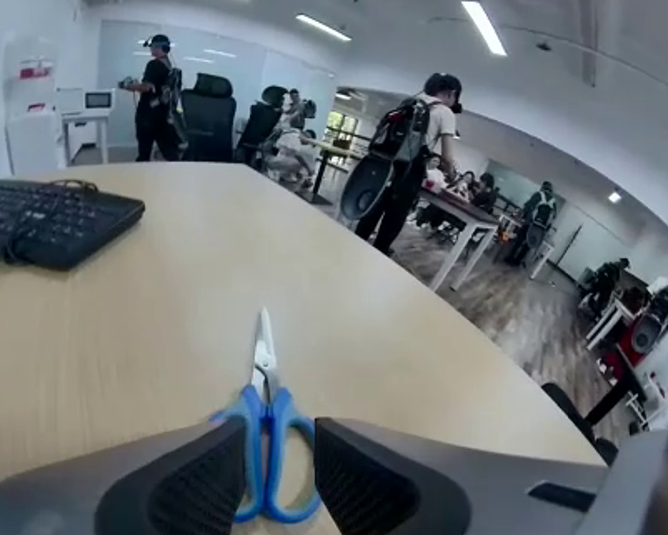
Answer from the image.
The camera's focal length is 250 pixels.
Question: At what distance from the camera does the point at x=485, y=259 appear?
Options: 6.066 m | 3.813 m | 9.650 m | 2.397 m
Answer: 3.813 m

Question: Okay, how far behind the point at x=332, y=409 does the point at x=230, y=129 sit?
Options: 0.826 m | 1.676 m
Answer: 1.676 m

Question: Report the depth value at the point at x=445, y=384.
Options: 0.406 m | 0.206 m
Answer: 0.206 m

